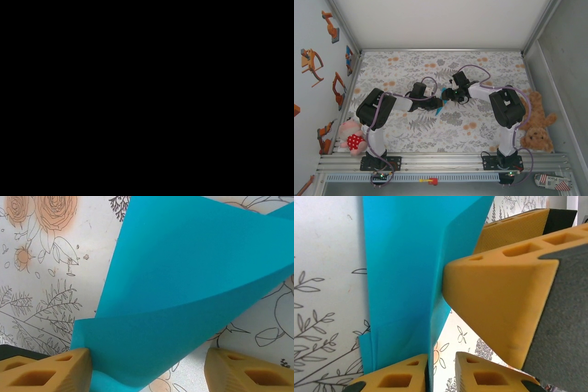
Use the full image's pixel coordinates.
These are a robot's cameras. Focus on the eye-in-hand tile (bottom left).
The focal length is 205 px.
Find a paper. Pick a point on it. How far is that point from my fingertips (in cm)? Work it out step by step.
Where the fingertips would meet: pixel (149, 357), depth ≈ 9.4 cm
Paper: pixel (189, 289), depth ≈ 8.8 cm
Forward = object depth − fingertip depth = 8.8 − 9.4 = -0.6 cm
Right of the fingertips ≈ 1.7 cm
Down from the fingertips ≈ -3.1 cm
Total distance = √(forward² + right² + down²) = √((-0.6)² + 1.7² + (-3.1)²) = 3.6 cm
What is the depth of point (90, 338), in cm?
9.6
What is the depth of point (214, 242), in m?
0.081
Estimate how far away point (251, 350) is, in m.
0.085
